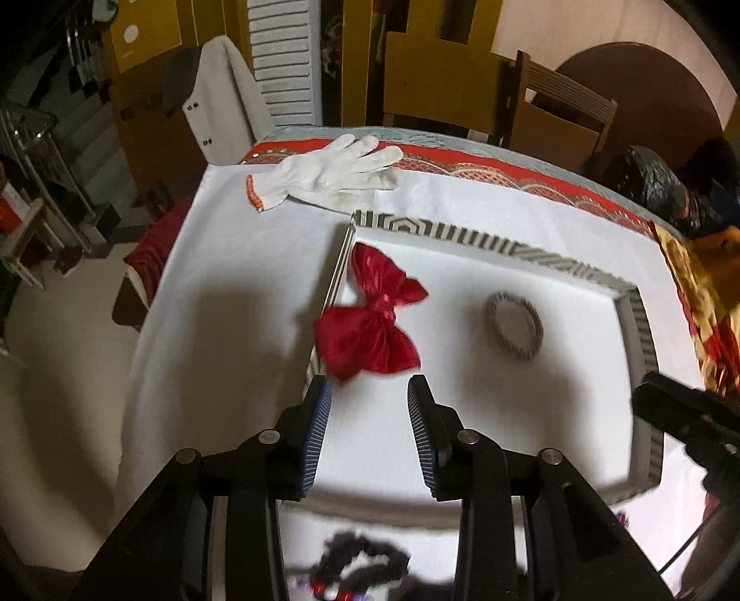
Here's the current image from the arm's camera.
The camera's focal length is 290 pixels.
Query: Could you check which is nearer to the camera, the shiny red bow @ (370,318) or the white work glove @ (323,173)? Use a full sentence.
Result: Of the shiny red bow @ (370,318) and the white work glove @ (323,173), the shallower in depth is the shiny red bow.
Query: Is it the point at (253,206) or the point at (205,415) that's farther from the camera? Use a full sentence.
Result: For the point at (253,206) versus the point at (205,415), the deeper object is the point at (253,206).
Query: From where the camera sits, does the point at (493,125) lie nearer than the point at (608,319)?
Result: no
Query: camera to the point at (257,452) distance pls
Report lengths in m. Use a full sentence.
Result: In camera coordinates, the point at (257,452) has a depth of 0.07 metres.
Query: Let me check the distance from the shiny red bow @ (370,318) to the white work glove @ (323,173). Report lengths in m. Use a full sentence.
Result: The direct distance between the shiny red bow @ (370,318) and the white work glove @ (323,173) works out to 0.20 metres.
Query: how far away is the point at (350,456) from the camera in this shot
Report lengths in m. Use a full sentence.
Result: Relative to the camera, the point at (350,456) sits at a depth of 0.17 metres.
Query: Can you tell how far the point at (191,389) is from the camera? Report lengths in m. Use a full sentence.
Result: From the viewpoint of this photo, the point at (191,389) is 0.19 metres away.
